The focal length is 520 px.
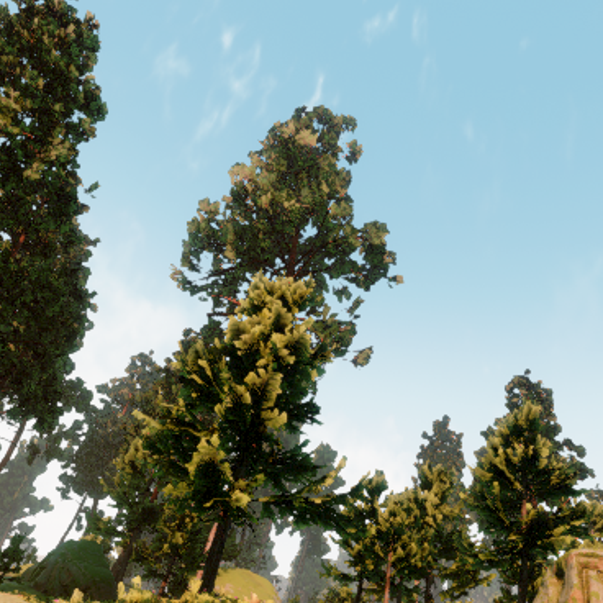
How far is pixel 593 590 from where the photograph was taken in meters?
17.8

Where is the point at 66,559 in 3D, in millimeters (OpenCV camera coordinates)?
(-15577, 17344, 33962)

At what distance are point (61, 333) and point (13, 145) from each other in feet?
57.0

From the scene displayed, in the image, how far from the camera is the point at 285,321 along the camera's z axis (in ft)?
49.4

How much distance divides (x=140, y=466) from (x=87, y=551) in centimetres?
718

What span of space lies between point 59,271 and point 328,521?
122ft

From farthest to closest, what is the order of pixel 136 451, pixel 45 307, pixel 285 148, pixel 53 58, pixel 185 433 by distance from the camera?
pixel 285 148 → pixel 136 451 → pixel 45 307 → pixel 53 58 → pixel 185 433

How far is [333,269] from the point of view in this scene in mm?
52838

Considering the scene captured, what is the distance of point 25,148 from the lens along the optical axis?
27.5m

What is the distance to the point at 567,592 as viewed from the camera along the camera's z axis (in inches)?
719

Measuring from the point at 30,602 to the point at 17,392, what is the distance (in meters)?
17.2

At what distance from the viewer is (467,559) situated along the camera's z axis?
38.1 feet

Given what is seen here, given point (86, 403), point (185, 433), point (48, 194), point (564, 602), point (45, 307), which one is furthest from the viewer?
point (86, 403)

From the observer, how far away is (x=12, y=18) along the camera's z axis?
30.7m

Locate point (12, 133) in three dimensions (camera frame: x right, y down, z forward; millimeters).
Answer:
(-13417, -7575, 26683)

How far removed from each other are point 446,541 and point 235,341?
22057 mm

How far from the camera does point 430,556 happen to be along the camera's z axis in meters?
21.0

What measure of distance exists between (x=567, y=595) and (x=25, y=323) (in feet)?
126

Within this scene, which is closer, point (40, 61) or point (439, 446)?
point (40, 61)

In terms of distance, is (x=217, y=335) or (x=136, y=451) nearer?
(x=136, y=451)

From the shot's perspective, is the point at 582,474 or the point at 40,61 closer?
the point at 40,61

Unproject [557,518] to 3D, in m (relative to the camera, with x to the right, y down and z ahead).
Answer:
(6.42, 5.45, 12.13)

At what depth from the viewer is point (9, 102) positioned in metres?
27.6
